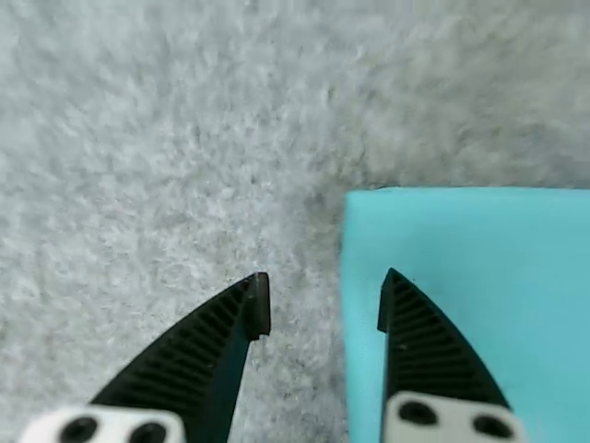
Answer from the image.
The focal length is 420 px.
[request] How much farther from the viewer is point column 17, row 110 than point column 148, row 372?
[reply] around 4.9 cm
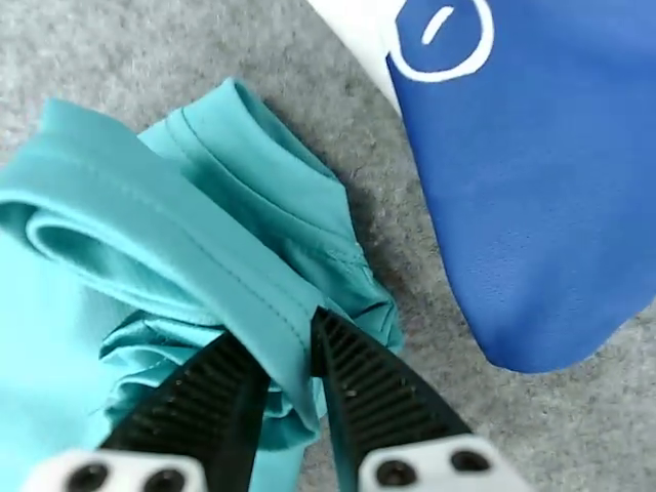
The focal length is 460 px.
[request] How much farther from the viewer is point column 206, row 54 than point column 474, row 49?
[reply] around 3.0 cm
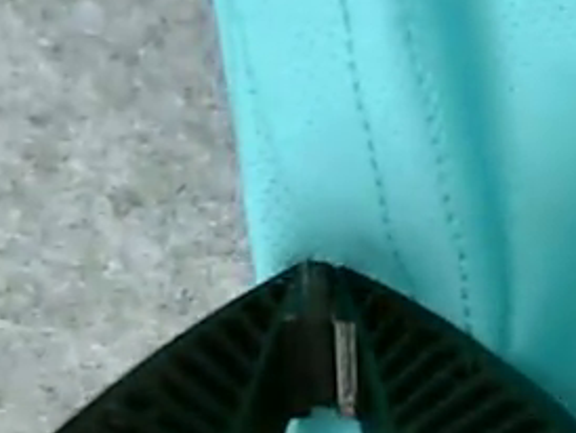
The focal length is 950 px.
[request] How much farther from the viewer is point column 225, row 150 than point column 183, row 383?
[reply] around 2.1 cm
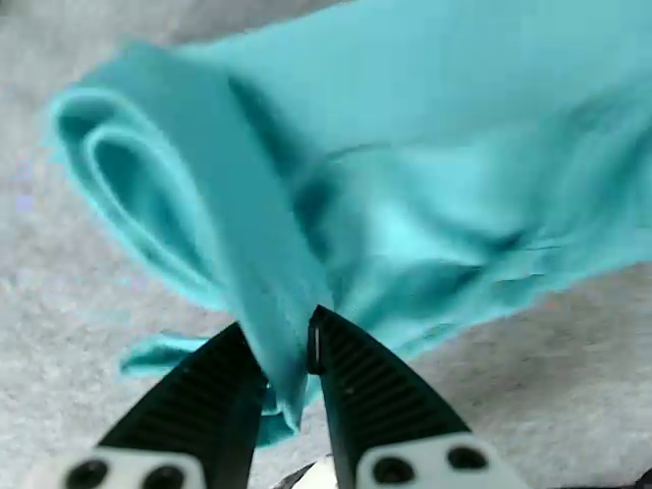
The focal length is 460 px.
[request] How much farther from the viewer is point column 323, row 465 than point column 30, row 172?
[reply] around 8.9 cm
